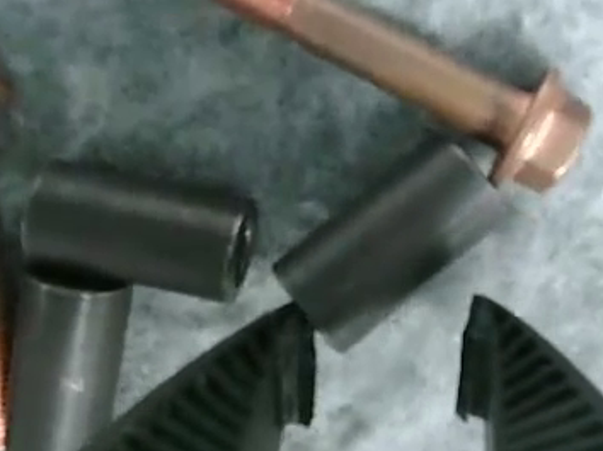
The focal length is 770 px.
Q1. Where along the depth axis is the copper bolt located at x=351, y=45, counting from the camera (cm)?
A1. About 11.6 centimetres.

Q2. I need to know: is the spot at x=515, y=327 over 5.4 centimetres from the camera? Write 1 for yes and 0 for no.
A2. 1

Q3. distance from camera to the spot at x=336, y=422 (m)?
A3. The camera is 0.140 metres from the spot at x=336, y=422.

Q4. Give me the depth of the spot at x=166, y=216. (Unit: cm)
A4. 12.2 centimetres from the camera.

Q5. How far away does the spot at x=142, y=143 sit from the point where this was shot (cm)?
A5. Approximately 13.3 centimetres.

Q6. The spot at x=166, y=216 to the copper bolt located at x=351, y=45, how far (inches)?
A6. roughly 1.5 inches

